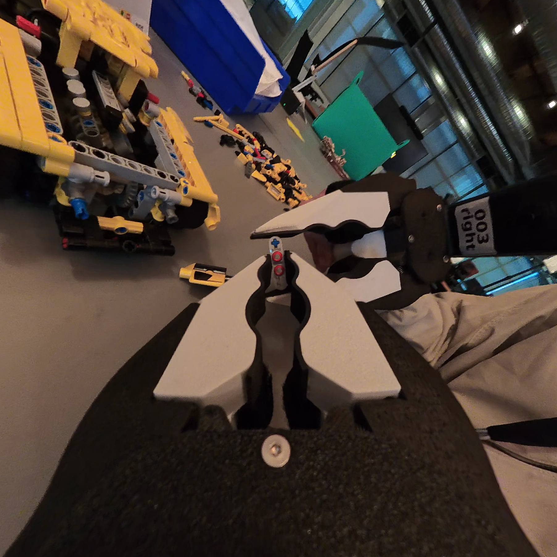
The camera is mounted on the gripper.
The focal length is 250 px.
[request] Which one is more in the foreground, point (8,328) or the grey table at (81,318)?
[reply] point (8,328)
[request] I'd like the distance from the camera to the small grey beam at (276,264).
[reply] ~13.7 centimeters
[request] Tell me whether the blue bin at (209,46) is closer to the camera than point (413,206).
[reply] nope
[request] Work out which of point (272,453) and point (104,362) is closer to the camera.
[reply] point (272,453)
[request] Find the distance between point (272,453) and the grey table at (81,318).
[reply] ~12.4 centimeters
